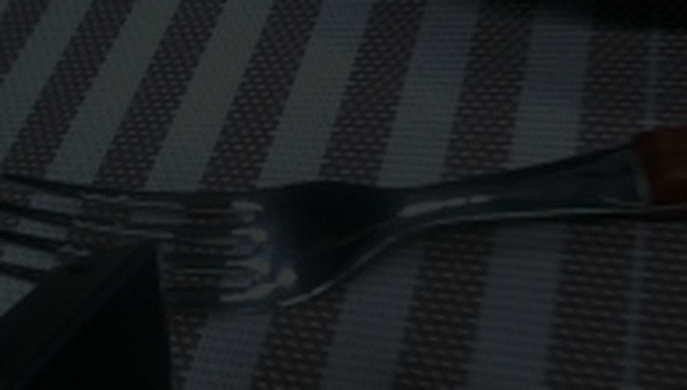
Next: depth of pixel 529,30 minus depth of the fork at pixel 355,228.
The extra depth of pixel 529,30 over the fork at pixel 355,228 is 2.2 cm.
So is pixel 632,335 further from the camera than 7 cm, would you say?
Yes
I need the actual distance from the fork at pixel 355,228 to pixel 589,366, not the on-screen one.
Measured point to point, the fork at pixel 355,228 and pixel 589,366 are 4.4 cm apart.
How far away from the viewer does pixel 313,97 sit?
The z-distance from the camera to pixel 313,97 is 15.4 cm.
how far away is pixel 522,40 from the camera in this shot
The camera sees pixel 522,40 at a depth of 15.1 cm.
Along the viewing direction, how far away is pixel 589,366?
By my estimate, pixel 589,366 is 11.1 cm from the camera.
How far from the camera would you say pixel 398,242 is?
Measured from the camera, pixel 398,242 is 13.1 cm away.
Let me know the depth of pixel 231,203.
Looking through the camera, pixel 231,203 is about 14.3 cm away.
